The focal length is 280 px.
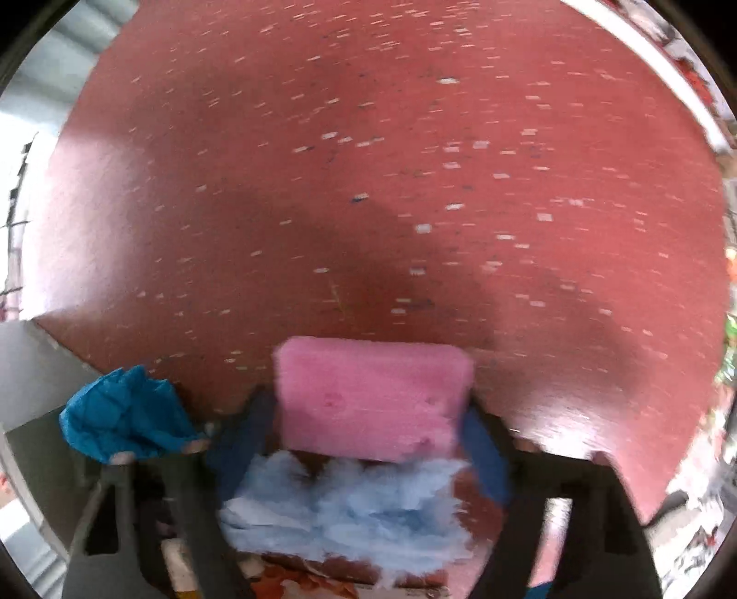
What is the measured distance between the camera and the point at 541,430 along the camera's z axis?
10.3 centimetres

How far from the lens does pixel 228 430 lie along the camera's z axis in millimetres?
69

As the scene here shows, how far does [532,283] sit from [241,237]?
118 millimetres

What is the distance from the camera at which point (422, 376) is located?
86 millimetres

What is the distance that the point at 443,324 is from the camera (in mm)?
102

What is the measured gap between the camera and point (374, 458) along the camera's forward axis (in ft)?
0.287

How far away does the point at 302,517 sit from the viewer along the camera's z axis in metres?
0.083

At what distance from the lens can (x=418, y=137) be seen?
0.095 m

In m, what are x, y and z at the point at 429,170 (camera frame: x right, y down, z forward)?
(0.026, -0.055, 0.096)

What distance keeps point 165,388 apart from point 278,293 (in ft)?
0.243

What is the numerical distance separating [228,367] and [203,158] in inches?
3.79

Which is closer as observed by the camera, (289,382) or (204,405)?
(289,382)

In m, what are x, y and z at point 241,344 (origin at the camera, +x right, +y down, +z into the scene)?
(-0.049, 0.012, 0.108)

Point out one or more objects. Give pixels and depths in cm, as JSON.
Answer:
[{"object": "pink sponge", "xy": [373, 396], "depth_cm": 8.5}]

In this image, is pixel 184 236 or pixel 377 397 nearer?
pixel 377 397

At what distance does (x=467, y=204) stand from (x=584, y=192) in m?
0.064

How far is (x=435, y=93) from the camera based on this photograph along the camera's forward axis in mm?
92

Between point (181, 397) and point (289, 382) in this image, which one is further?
point (181, 397)
